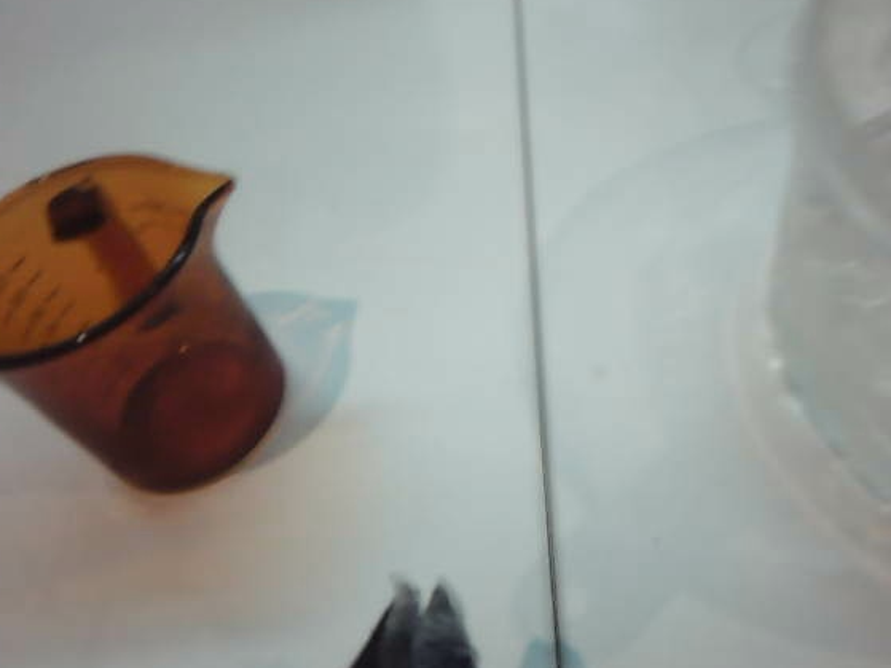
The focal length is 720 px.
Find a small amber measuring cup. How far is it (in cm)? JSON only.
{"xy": [113, 321], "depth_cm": 13.6}
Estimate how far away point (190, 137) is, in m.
0.279
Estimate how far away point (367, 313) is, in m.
0.210
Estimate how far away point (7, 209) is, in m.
0.163
